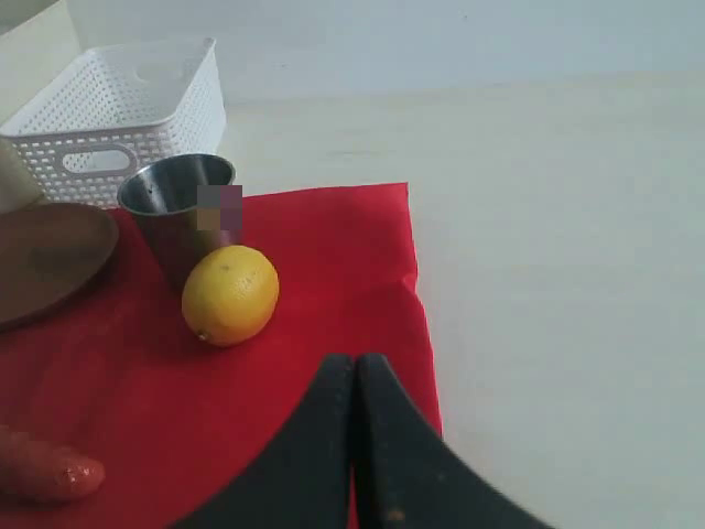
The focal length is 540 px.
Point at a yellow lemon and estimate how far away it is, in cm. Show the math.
Pixel: (231, 289)
Edge pixels: (194, 332), (267, 259)
Size in pixels = sqrt((267 - 194)**2 + (332 - 259)**2) = 103 px
True size ~ 6.3 cm
Depth = focal length * true size / size in pixels = 540 * 6.3 / 103 = 33.0 cm
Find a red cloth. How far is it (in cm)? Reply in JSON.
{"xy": [111, 379], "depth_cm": 33.4}
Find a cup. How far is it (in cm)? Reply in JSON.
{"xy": [160, 197], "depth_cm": 39.7}
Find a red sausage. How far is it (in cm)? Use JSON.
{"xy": [40, 471], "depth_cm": 26.8}
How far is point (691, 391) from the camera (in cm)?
29.9
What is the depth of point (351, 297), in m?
0.364
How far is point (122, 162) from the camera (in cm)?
45.1
